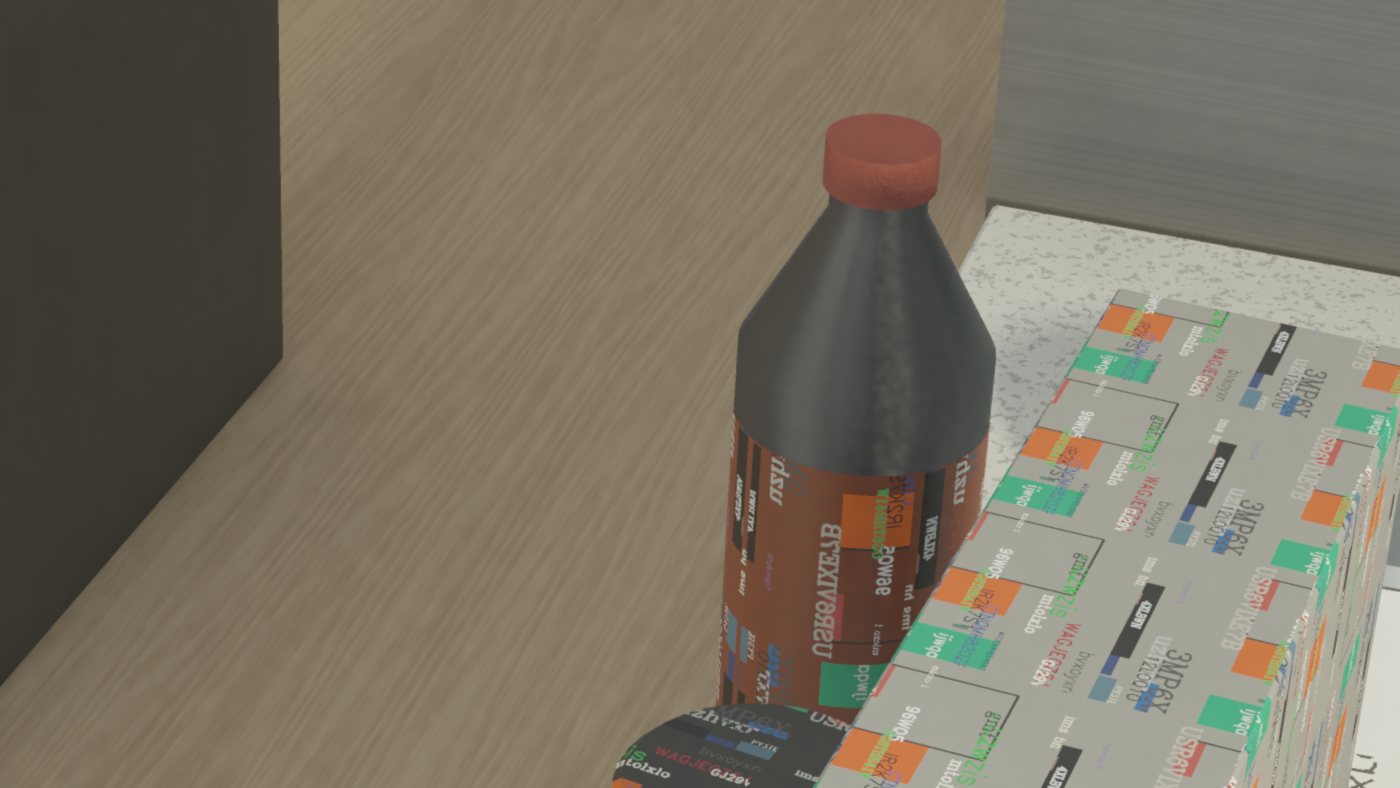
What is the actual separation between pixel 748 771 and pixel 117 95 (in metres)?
1.566

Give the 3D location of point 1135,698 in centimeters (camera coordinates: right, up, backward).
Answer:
(6.8, -4.8, -55.9)

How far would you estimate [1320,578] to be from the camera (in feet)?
1.942

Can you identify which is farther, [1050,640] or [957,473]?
[957,473]

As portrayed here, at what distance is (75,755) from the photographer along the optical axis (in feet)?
7.357

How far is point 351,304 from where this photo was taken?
9.085ft

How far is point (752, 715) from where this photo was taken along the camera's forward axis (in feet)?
2.709

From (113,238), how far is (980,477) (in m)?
1.463

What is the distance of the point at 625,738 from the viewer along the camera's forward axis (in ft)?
7.500

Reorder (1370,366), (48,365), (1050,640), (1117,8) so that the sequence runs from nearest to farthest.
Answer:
(1050,640), (1370,366), (1117,8), (48,365)

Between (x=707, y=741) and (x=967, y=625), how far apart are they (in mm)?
249

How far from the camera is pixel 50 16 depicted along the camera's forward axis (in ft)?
7.152

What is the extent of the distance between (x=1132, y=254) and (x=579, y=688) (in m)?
1.084

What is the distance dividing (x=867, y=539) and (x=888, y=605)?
2.2 centimetres

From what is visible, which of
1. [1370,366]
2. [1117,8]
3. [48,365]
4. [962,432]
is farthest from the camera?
[48,365]

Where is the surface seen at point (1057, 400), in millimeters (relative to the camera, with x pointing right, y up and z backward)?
(64, -1, -639)

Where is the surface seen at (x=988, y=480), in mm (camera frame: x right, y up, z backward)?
(94, -28, -1159)

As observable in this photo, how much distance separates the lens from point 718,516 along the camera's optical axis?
2525 mm

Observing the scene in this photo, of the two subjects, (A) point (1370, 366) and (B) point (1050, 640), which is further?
(A) point (1370, 366)

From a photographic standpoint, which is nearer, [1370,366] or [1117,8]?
[1370,366]

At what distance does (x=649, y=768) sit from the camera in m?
0.806

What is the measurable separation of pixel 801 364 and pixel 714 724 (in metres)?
0.132

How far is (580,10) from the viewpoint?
3275mm
